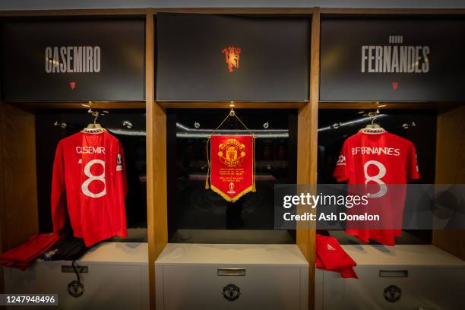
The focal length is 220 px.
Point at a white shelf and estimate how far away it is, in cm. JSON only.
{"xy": [231, 255], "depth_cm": 132.6}
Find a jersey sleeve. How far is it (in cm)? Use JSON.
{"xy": [58, 191], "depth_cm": 134.5}
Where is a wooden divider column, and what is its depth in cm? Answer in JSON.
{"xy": [154, 159], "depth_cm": 123.2}
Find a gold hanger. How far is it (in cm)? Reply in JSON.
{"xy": [95, 118], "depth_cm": 137.7}
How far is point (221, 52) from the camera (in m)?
1.18
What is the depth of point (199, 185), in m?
1.54
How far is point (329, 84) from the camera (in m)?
1.19
